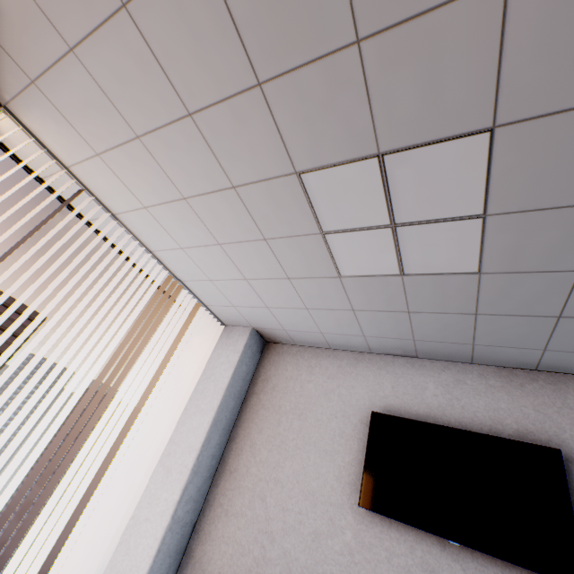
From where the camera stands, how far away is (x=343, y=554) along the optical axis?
239 centimetres

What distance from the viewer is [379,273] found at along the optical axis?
2.28m

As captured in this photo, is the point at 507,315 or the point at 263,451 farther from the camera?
the point at 263,451

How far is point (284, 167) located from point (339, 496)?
2.86 metres

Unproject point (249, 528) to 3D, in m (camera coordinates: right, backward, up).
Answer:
(-0.36, -2.78, -2.34)

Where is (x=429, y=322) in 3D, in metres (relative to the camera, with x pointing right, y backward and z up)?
(1.28, -2.58, -0.32)

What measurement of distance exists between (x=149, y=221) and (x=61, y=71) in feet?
3.87

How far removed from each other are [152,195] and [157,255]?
0.91 meters

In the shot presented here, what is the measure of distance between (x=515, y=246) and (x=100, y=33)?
2579mm

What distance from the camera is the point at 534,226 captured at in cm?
159

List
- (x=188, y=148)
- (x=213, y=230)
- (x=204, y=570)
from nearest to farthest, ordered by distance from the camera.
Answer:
(x=188, y=148), (x=213, y=230), (x=204, y=570)

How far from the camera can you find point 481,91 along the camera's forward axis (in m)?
1.21

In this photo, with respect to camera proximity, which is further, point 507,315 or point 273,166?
point 507,315

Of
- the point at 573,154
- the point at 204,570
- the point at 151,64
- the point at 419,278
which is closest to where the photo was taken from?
the point at 573,154

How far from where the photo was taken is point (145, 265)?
3414 mm

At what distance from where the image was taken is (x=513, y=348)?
8.22 ft

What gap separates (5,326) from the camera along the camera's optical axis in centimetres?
4431

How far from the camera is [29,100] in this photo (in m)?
1.98

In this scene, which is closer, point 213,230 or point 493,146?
point 493,146

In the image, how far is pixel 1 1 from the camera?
1.51m

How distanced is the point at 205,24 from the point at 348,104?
0.75 meters

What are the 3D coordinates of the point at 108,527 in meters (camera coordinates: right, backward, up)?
(-1.82, -2.92, -2.45)

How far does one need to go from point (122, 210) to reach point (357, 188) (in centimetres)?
217
